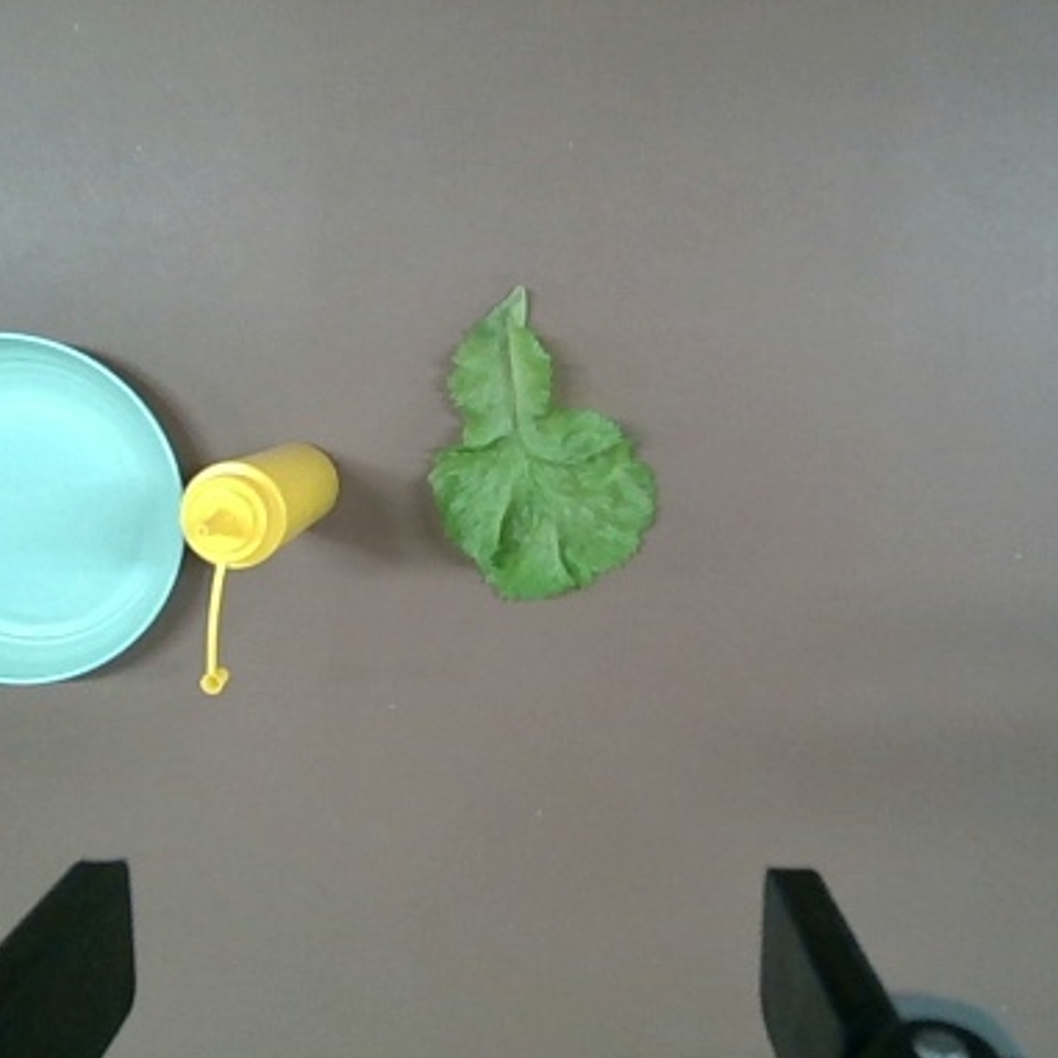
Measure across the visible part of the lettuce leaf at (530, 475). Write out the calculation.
True size: about 14.3 cm
Opposite edges: (452, 364), (599, 573)
Size in the image = sqrt((599 - 452)^2 + (573 - 364)^2) = 256 px
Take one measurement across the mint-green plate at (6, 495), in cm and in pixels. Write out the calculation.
True size: about 19.7 cm
Opposite edges: (8, 334), (8, 681)
Size in the image = 681 - 334 = 347 px
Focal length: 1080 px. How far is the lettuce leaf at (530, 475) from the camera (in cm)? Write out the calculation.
Distance = focal length * true size / size in the image = 1080 * 14.3 / 256 = 60.3 cm
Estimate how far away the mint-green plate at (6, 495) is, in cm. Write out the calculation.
Distance = focal length * true size / size in the image = 1080 * 19.7 / 347 = 61.3 cm
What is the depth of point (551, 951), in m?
0.652
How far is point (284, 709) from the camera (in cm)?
63.4
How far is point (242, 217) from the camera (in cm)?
59.3
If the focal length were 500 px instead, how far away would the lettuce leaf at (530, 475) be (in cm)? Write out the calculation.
Distance = focal length * true size / size in the image = 500 * 14.3 / 256 = 27.9 cm
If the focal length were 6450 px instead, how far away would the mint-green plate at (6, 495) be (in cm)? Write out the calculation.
Distance = focal length * true size / size in the image = 6450 * 19.7 / 347 = 366.2 cm
